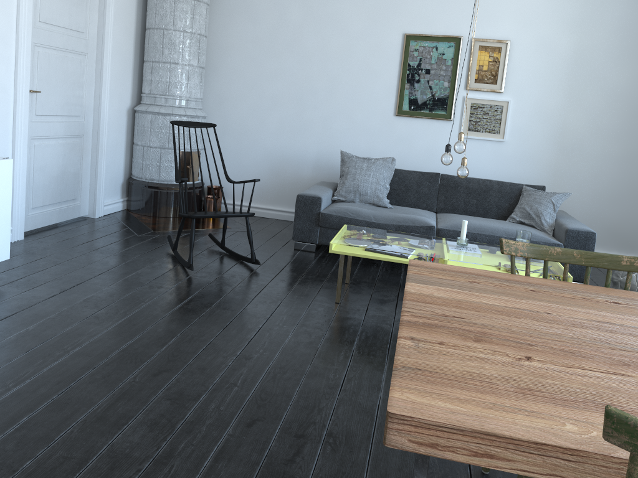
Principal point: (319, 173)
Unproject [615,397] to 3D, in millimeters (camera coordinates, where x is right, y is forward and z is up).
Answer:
(555, 1026, -419)

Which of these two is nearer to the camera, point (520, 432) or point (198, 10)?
point (520, 432)

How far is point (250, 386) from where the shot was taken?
2.33 metres

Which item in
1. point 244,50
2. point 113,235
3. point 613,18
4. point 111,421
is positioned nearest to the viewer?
point 111,421

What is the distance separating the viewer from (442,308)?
1.43 meters

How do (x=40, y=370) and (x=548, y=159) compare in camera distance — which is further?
(x=548, y=159)

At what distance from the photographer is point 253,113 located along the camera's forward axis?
582cm

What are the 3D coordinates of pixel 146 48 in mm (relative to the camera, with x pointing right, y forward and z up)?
(-1704, 5407, 1231)

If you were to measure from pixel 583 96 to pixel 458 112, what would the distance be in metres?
1.15

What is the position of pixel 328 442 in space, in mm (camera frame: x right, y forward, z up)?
(33, 1998, -979)

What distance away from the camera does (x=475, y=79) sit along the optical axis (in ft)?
17.5

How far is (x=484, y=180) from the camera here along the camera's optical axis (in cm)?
507

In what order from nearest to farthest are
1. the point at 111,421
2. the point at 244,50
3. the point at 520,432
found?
the point at 520,432 < the point at 111,421 < the point at 244,50

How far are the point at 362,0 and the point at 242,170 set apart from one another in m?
2.15

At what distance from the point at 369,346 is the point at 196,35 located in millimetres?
3688

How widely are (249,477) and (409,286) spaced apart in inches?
32.8

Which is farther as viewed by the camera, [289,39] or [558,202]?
[289,39]

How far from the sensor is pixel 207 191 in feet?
19.7

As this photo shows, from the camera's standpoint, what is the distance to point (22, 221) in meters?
4.15

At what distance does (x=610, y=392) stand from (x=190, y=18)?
501cm

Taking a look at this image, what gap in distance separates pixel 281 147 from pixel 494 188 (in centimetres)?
218

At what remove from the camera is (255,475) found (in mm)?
1778

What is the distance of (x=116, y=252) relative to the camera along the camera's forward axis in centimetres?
408
